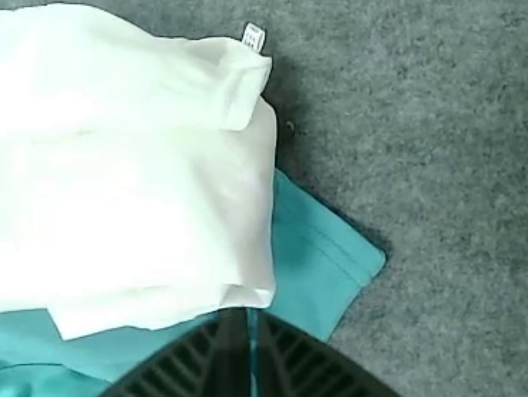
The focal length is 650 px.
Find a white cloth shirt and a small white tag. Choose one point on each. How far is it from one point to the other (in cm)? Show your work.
White cloth shirt: at (73, 165), depth ≈ 22.7 cm
Small white tag: at (253, 36), depth ≈ 28.3 cm
Difference in the image plane ≈ 8.5 cm
Depth difference = 28.3 - 22.7 = 5.6 cm
Total distance = sqrt(difference in the image plane^2 + depth difference^2) = sqrt(8.5^2 + 5.6^2) = 10.2 cm
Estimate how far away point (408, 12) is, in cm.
28.2
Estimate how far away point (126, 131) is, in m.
0.227
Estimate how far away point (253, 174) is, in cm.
23.3
